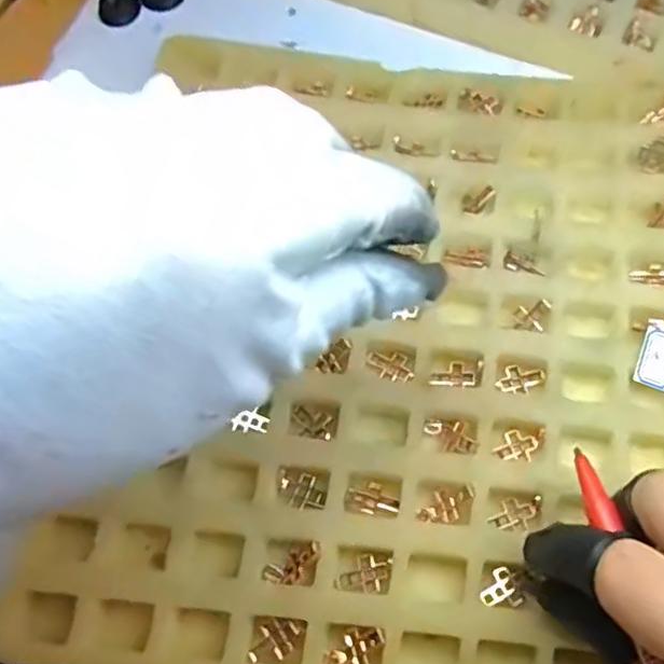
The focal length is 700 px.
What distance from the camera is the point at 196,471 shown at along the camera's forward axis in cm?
24.9

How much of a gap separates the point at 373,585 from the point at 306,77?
21.7cm

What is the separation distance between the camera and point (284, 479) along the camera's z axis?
25.1cm

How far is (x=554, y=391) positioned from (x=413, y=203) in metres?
0.116

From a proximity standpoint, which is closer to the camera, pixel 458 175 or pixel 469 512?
pixel 469 512

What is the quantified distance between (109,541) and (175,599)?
30 millimetres

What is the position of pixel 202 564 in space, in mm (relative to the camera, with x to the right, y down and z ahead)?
(-45, 81, 242)

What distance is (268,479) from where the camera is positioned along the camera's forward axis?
0.248m

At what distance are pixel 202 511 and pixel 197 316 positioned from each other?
0.447 ft

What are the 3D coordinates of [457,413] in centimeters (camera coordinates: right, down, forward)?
(4.6, 3.0, 24.9)

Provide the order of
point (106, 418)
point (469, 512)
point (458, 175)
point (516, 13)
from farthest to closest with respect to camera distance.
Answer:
point (516, 13), point (458, 175), point (469, 512), point (106, 418)

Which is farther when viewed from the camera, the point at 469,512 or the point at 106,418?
the point at 469,512

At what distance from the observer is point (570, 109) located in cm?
30.3

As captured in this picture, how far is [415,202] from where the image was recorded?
171 millimetres

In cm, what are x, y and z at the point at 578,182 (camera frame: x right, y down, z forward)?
(10.5, -6.3, 29.1)

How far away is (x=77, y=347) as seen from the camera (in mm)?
124

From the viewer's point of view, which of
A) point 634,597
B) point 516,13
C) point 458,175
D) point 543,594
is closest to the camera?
point 634,597

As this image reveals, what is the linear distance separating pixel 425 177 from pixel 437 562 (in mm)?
158

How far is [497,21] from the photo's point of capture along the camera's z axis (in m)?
0.334

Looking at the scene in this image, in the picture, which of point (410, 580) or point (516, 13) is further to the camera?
point (516, 13)

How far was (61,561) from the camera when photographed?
251 millimetres

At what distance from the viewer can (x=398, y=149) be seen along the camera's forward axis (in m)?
0.311

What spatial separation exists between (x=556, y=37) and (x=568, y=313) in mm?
142
